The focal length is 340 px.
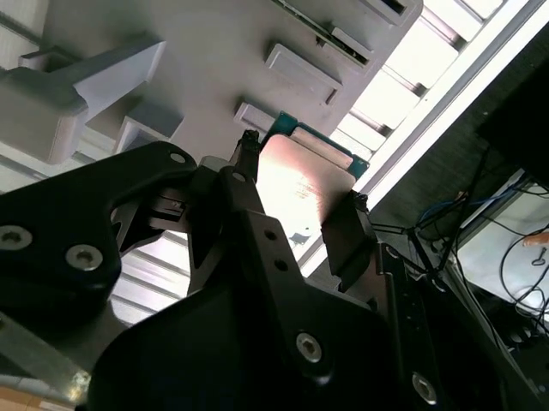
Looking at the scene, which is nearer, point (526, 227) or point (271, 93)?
point (271, 93)

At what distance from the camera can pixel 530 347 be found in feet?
5.410

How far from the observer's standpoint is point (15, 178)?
0.310 m

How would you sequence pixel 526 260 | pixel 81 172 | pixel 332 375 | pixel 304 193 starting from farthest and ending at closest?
pixel 526 260
pixel 304 193
pixel 81 172
pixel 332 375

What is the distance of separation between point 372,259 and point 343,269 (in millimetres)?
20

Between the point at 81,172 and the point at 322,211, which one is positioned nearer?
the point at 81,172

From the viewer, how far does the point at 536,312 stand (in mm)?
1478

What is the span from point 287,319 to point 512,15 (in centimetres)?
28.1

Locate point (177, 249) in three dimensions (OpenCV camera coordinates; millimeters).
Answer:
(-100, 48, 354)

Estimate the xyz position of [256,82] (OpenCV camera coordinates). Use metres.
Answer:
(-0.012, -0.091, 0.254)

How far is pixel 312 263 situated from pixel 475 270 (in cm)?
124.5

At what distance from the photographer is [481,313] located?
3.432 feet

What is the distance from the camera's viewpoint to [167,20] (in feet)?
0.763

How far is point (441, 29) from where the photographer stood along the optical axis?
240mm

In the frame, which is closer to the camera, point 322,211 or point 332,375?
point 332,375

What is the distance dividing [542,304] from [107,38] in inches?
72.40

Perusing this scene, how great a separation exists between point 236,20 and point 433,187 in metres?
1.234

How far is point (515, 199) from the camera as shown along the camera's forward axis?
3.735ft

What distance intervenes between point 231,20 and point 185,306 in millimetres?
220

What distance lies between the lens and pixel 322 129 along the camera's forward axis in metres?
0.274

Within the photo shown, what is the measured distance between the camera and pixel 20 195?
6.9cm

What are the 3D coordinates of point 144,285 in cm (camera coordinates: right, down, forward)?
(-14.6, 9.3, 38.7)

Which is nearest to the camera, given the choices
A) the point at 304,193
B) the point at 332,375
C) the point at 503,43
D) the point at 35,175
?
the point at 332,375
